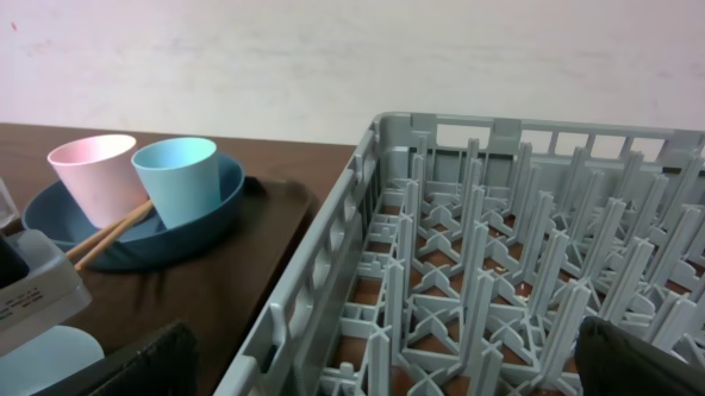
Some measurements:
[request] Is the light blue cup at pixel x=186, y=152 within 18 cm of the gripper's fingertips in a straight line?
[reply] no
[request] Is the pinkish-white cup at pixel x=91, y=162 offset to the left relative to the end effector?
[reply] yes
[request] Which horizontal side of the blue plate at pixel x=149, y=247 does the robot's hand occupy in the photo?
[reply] right
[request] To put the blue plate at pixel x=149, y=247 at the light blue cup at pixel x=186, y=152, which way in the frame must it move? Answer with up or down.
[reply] up
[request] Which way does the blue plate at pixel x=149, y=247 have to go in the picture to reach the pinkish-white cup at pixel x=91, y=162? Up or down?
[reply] up
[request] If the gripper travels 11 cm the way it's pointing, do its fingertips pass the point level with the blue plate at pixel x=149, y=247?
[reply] no
